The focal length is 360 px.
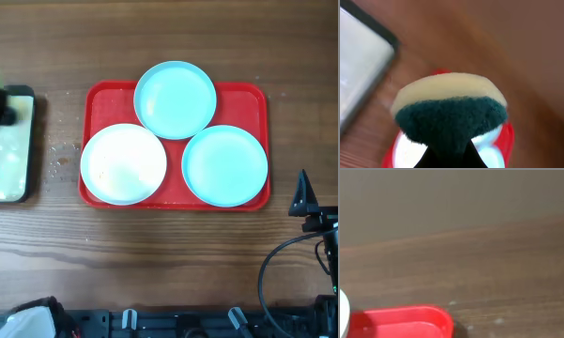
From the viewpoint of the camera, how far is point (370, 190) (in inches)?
23.36

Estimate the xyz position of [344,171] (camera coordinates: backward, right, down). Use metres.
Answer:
(-0.581, -0.174, -0.133)

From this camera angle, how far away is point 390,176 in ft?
1.89

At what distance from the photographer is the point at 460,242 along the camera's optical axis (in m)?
0.57

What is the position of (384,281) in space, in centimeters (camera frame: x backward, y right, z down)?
(-51.8, -9.6, 3.8)

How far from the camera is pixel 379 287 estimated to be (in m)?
0.51

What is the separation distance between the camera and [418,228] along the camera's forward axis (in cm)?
61.9

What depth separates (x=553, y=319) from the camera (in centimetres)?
37.2

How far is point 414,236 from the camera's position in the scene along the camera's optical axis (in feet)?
2.06

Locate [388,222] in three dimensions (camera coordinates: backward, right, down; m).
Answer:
(-0.620, -0.107, -0.055)

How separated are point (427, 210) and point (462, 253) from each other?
108mm

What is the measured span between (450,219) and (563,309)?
0.28 metres

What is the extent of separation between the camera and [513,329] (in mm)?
372

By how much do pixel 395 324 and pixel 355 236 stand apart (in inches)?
10.64

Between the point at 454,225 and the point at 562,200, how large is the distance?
0.18 m

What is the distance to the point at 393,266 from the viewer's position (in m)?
0.55
